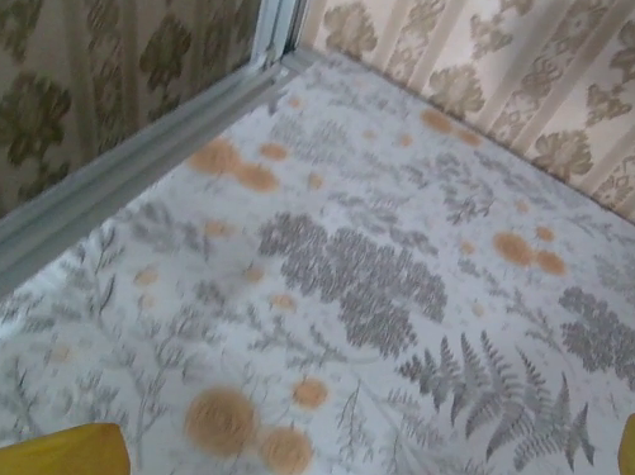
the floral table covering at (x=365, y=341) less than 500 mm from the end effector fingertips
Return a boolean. true
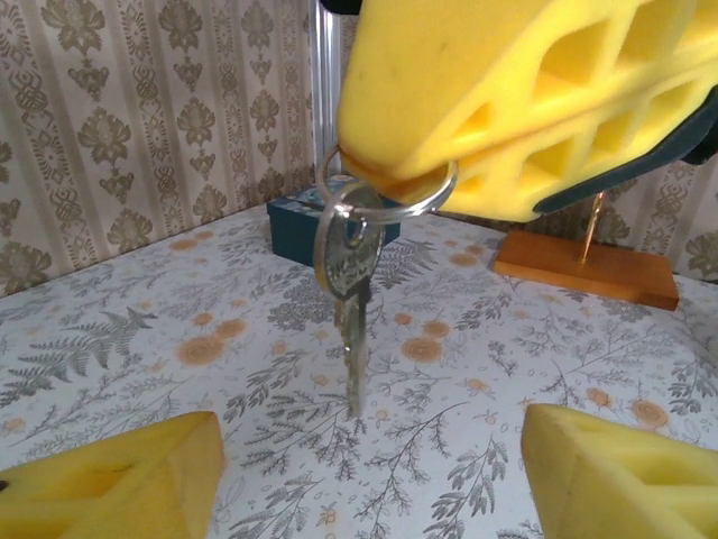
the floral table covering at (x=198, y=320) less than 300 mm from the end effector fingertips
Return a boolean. false
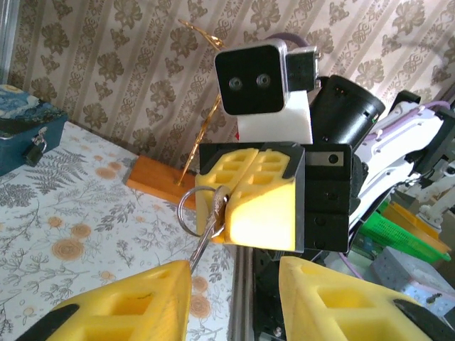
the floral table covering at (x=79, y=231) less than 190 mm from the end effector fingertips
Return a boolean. false
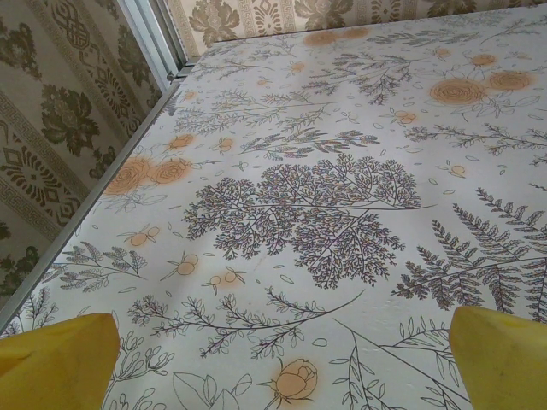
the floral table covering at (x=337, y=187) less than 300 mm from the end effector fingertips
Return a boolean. true
